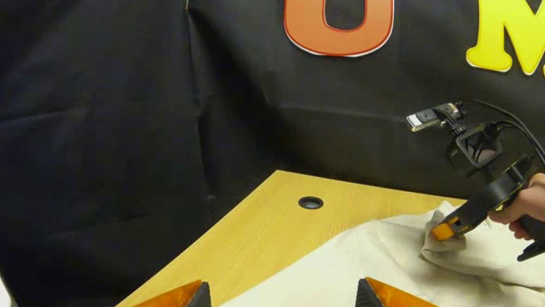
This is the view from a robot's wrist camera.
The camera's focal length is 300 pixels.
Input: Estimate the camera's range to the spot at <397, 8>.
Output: approx. 560 mm
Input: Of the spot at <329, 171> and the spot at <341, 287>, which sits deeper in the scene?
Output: the spot at <329, 171>
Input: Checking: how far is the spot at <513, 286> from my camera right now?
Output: approx. 289 mm
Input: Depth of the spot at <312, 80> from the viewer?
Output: approx. 702 mm
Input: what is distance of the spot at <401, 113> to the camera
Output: approx. 638 mm
